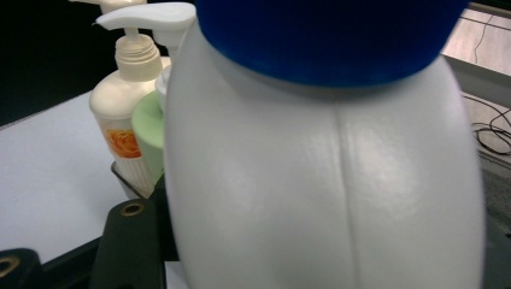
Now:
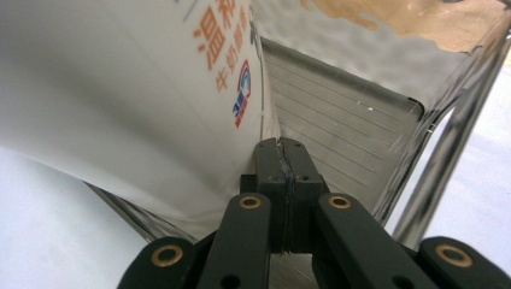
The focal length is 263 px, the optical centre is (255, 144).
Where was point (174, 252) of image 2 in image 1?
on the gripper
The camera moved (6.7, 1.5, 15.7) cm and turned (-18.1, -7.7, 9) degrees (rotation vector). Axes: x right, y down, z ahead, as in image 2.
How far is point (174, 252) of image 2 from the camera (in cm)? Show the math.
In image 1: it moves with the camera, so can't triangulate
Depth by eye ~ 5.7 cm
